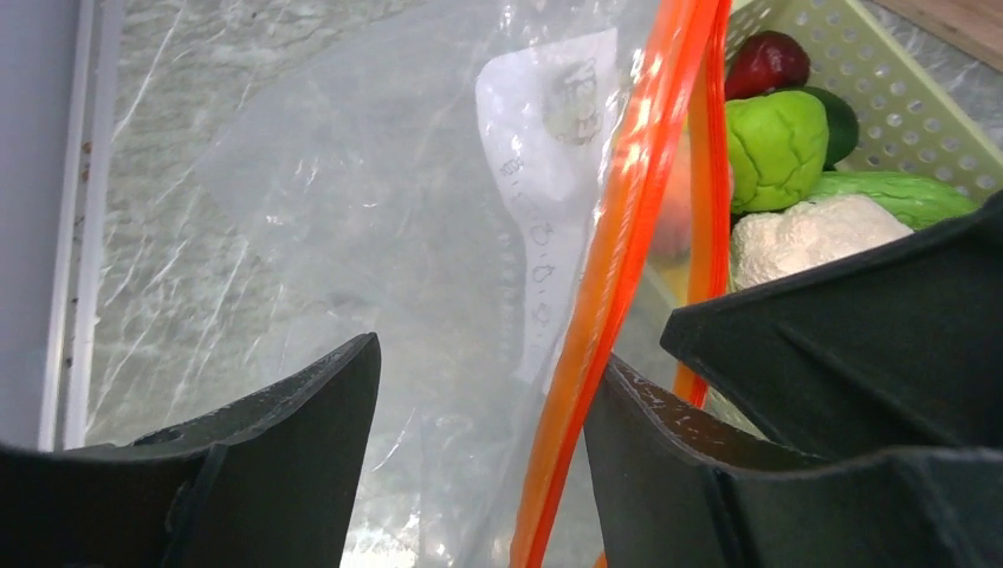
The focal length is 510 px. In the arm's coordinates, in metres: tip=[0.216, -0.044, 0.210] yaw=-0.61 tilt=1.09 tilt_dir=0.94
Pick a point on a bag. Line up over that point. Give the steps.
Bag: pixel (422, 176)
Spot straight below the gripper: (483, 373)
Error right in the picture ≈ -0.046 m
Error up in the picture ≈ 0.140 m
Picture right, in the arm's axes = (cos(yaw), sin(yaw)) = (cos(-0.61), sin(-0.61)) = (0.820, -0.573)
Picture up, in the arm's axes = (-sin(yaw), cos(yaw)) = (0.573, 0.820)
Move = error right × picture right + error up × picture up = -0.046 × (0.820, -0.573) + 0.140 × (0.573, 0.820) = (0.043, 0.141) m
Goal = tip + move = (0.216, -0.044) + (0.043, 0.141) = (0.259, 0.097) m
Distance to move = √(0.043² + 0.141²) = 0.147 m
Lined up to begin with (within 0.02 m)? 0.147 ≥ 0.02, so no
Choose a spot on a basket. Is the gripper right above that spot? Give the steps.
Basket: pixel (920, 139)
Spot straight below the gripper: (483, 373)
Error right in the picture ≈ 0.271 m
Error up in the picture ≈ 0.143 m
Picture right, in the arm's axes = (cos(yaw), sin(yaw)) = (cos(-0.61), sin(-0.61)) = (0.820, -0.573)
Picture up, in the arm's axes = (-sin(yaw), cos(yaw)) = (0.573, 0.820)
Move = error right × picture right + error up × picture up = 0.271 × (0.820, -0.573) + 0.143 × (0.573, 0.820) = (0.304, -0.038) m
Goal = tip + move = (0.216, -0.044) + (0.304, -0.038) = (0.520, -0.082) m
Distance to move = √(0.304² + (-0.038)²) = 0.306 m
Lined up (within 0.02 m)? 0.306 ≥ 0.02, so no
